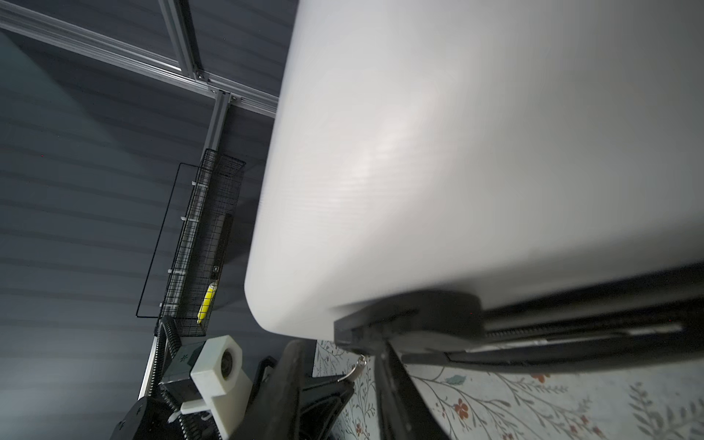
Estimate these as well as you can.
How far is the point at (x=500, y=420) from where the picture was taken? 0.200 metres
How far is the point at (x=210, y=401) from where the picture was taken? 0.189 metres
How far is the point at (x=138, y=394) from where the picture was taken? 0.567 metres
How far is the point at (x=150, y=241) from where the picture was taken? 0.618 metres
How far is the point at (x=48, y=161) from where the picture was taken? 0.571 metres
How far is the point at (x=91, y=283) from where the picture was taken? 0.566 metres
